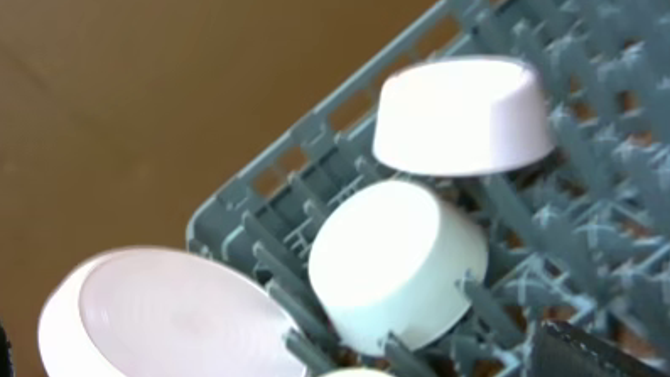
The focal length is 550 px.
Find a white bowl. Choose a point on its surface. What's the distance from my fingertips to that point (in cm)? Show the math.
Where the fingertips would meet: pixel (267, 349), depth ~ 9.5 cm
White bowl: pixel (463, 125), depth ~ 32.8 cm
Forward = object depth - fingertip depth = 32.8 - 9.5 = 23.3 cm
Right of the fingertips ~ 11.7 cm
Down from the fingertips ~ -4.8 cm
Straight-line distance = sqrt(forward**2 + right**2 + down**2) = sqrt(23.3**2 + 11.7**2 + (-4.8)**2) = 26.5 cm
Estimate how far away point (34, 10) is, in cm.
57.8
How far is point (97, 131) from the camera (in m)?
0.634
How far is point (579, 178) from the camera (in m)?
0.344
